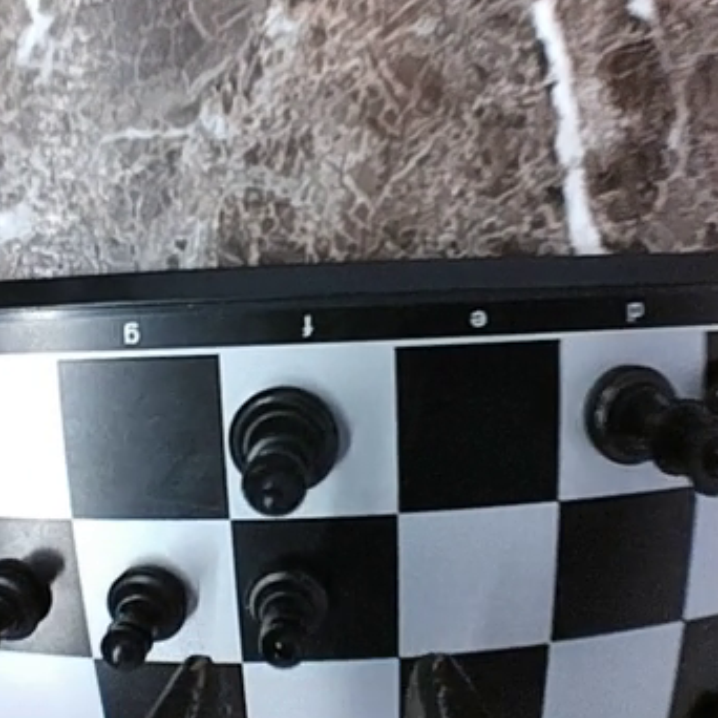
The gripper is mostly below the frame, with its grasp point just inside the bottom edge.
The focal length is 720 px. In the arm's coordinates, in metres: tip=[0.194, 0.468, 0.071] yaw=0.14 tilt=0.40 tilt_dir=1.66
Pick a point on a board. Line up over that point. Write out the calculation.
Board: pixel (51, 416)
Where the gripper would land: (313, 601)
Error right in the picture ≈ -0.050 m
Error up in the picture ≈ 0.033 m
Picture right, in the arm's axes = (cos(yaw), sin(yaw)) = (cos(0.14), sin(0.14)) = (0.990, 0.140)
Picture up, in the arm's axes = (-sin(yaw), cos(yaw)) = (-0.140, 0.990)
Move = error right × picture right + error up × picture up = -0.050 × (0.990, 0.140) + 0.033 × (-0.140, 0.990) = (-0.054, 0.026) m
Target = tip + move = (0.194, 0.468) + (-0.054, 0.026) = (0.140, 0.494) m
Distance to move = √((-0.054)² + 0.026²) = 0.060 m
Already lined up (within 0.02 m)? 0.060 ≥ 0.02, so no
